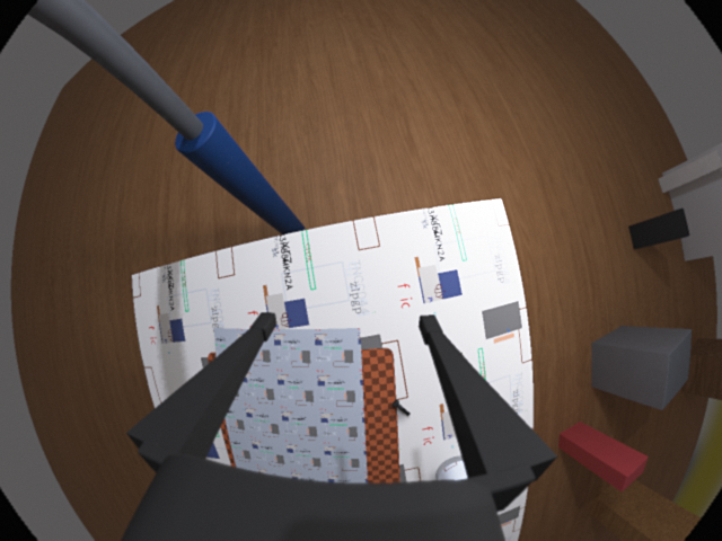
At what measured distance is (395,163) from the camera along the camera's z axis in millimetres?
1109

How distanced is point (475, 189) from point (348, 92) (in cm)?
82.4

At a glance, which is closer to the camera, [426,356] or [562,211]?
[426,356]

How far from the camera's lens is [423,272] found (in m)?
0.334

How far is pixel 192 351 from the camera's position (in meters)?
0.327

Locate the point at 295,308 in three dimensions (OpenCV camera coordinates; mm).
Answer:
(-86, 49, 332)

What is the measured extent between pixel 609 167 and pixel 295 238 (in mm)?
2053

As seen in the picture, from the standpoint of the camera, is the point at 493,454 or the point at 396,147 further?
the point at 396,147

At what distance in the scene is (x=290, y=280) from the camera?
33.6 cm

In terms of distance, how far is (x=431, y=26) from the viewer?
1.237 metres

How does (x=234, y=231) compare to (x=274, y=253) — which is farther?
(x=234, y=231)

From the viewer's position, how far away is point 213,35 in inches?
50.63

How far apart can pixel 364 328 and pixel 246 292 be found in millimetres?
168

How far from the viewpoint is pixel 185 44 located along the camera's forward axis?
4.247ft

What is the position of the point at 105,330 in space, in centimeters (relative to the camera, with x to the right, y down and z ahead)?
(-159.3, 37.6, 104.6)

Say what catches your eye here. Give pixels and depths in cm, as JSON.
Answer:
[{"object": "bolt", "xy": [401, 407], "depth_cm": 30.8}]

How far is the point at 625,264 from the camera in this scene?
1.038 meters

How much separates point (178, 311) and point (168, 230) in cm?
108.6
